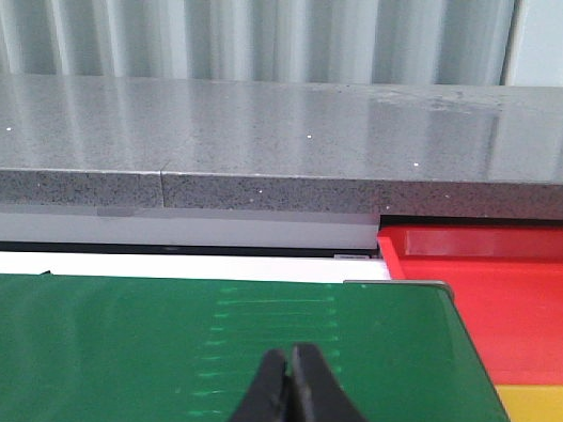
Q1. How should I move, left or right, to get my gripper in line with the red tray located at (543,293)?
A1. Right

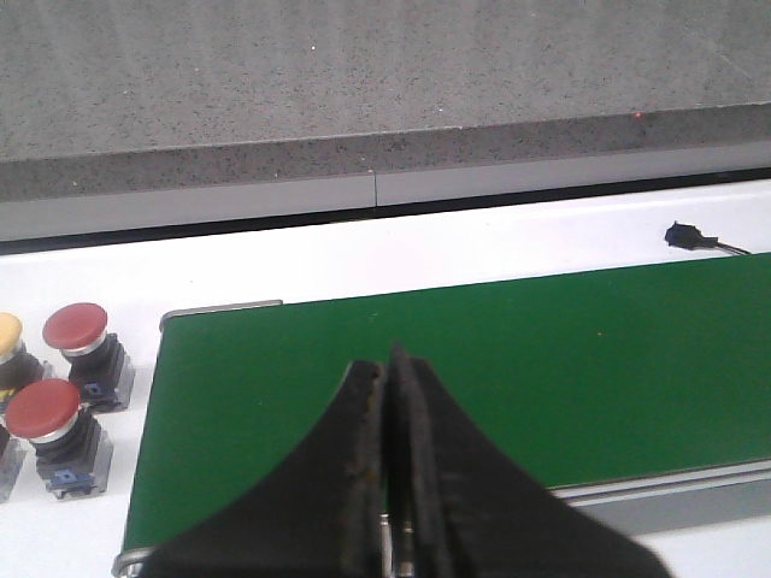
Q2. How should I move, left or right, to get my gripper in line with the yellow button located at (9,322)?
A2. Left

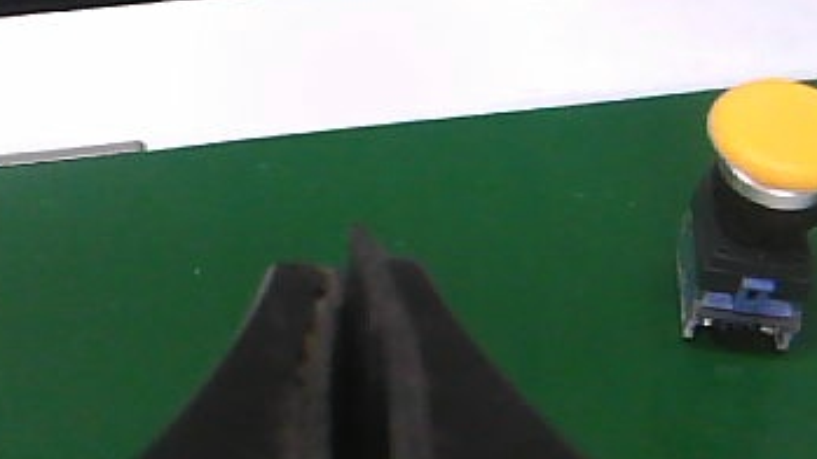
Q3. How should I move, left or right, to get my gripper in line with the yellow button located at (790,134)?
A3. Right

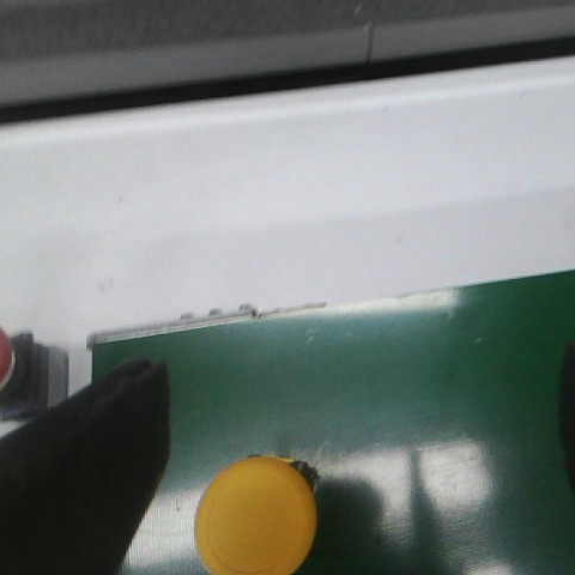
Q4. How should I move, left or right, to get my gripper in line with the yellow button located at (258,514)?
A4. Left

